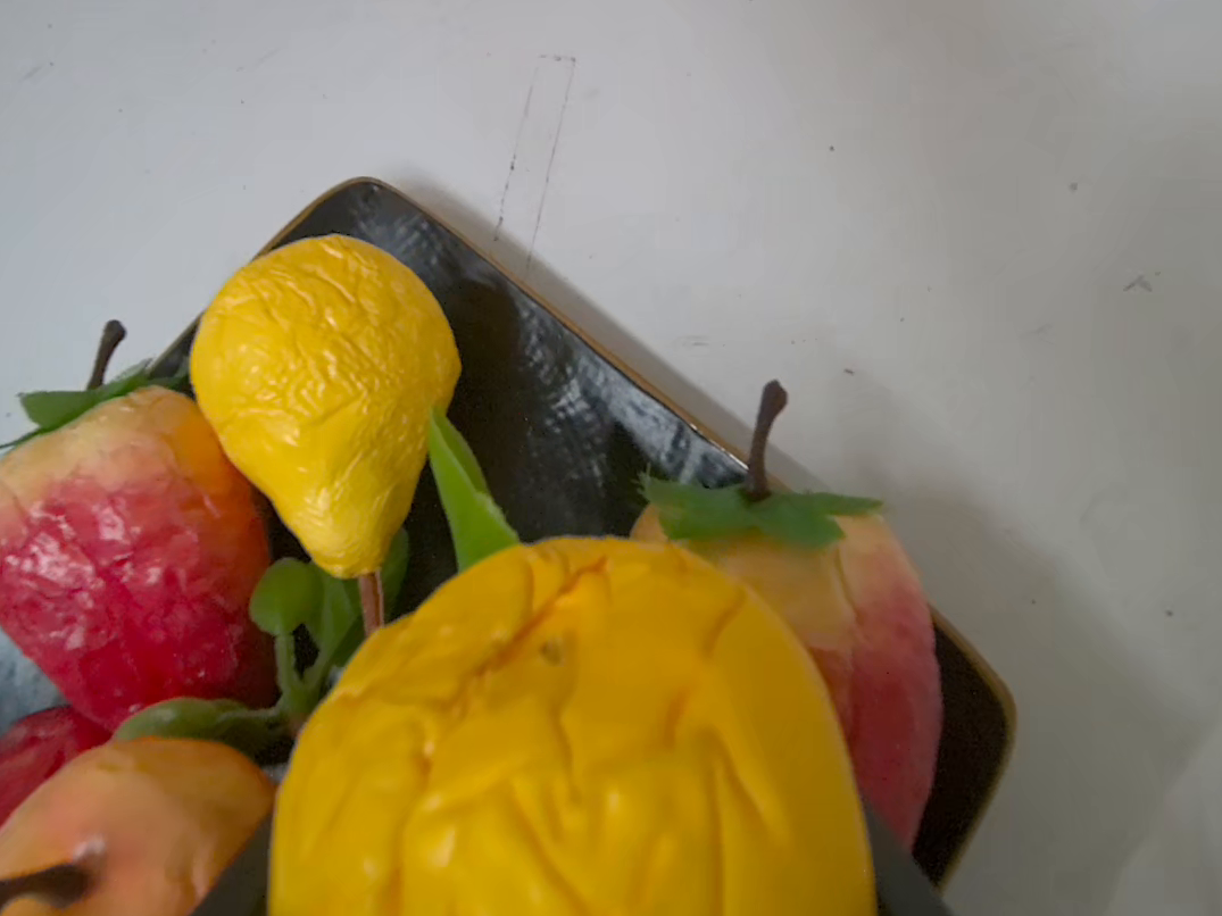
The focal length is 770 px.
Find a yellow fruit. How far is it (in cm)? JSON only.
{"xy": [572, 860], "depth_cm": 6.1}
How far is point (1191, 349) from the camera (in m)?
0.182
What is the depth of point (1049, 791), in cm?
15.6
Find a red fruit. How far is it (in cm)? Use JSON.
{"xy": [117, 530], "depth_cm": 14.8}
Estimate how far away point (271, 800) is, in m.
0.124
